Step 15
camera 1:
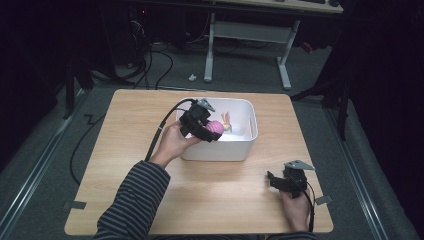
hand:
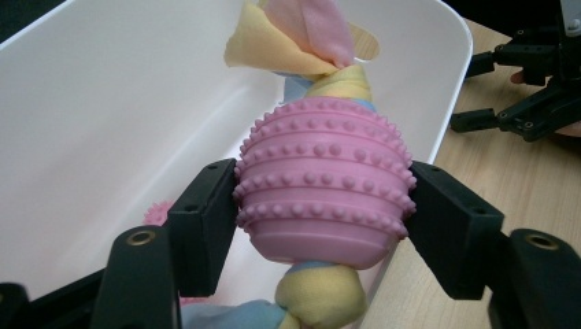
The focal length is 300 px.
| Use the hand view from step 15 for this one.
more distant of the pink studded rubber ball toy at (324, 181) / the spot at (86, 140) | the spot at (86, 140) |
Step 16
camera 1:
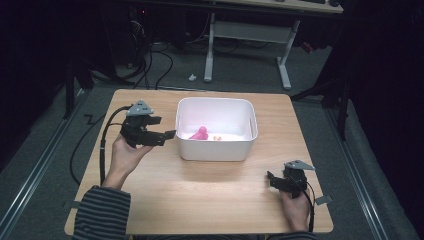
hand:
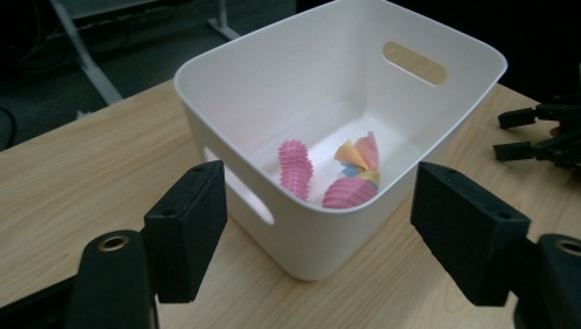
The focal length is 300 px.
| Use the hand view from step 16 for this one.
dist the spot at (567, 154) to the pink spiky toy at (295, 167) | 12 inches |
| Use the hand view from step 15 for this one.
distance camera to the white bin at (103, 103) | 7 inches |
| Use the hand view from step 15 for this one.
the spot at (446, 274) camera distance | 3 inches |
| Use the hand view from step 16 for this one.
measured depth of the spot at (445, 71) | 20 inches |
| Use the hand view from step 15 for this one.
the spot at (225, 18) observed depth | 9 inches |
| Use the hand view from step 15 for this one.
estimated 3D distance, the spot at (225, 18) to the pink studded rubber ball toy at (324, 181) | 8 inches |
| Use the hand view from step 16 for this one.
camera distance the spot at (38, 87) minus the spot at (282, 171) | 41 inches |
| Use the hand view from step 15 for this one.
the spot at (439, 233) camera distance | 3 inches |
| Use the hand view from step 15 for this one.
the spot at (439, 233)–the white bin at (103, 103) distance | 8 inches |
